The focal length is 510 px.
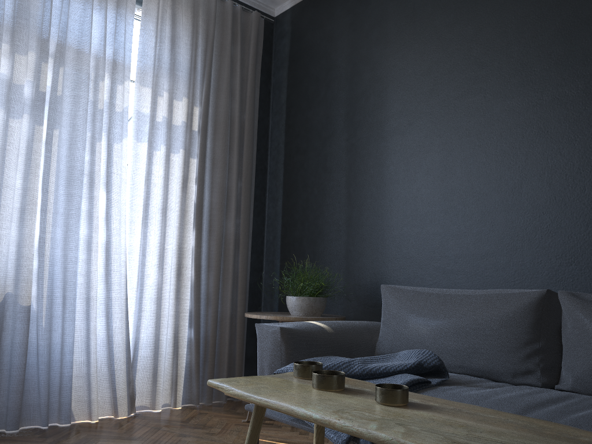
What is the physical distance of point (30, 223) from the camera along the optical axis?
2678mm

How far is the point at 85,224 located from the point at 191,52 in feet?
4.47

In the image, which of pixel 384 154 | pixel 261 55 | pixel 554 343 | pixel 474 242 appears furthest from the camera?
pixel 261 55

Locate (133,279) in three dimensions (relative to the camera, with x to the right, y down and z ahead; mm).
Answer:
(-971, 295, 3070)

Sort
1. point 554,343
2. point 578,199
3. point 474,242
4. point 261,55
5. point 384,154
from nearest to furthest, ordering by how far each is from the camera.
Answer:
1. point 554,343
2. point 578,199
3. point 474,242
4. point 384,154
5. point 261,55

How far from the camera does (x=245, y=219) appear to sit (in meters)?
3.59

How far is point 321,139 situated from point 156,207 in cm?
122

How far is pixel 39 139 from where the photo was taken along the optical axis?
274cm

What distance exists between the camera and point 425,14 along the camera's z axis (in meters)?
3.00

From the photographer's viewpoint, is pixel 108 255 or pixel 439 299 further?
pixel 108 255

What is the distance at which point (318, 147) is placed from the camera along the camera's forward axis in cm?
359

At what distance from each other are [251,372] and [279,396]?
290 cm

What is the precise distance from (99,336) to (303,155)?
1825 mm

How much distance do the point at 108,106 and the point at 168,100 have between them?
40 centimetres

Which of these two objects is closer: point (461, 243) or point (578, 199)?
point (578, 199)

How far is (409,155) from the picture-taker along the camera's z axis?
9.78 ft

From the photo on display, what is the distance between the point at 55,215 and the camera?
2.78m

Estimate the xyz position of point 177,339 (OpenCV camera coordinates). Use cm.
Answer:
(-74, 68, 320)

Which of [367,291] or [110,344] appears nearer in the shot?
[110,344]

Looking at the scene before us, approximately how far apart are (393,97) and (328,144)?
59 centimetres

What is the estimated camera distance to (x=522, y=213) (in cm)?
243

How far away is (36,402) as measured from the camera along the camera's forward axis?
2.66 meters

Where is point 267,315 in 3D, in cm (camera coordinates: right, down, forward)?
(-15, 46, 277)
